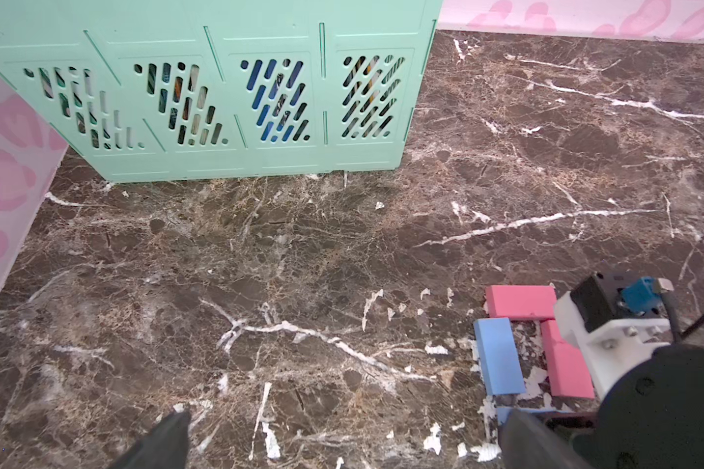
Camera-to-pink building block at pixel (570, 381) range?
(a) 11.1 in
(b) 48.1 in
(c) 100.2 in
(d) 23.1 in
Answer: a
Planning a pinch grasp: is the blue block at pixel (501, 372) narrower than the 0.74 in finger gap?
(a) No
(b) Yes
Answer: a
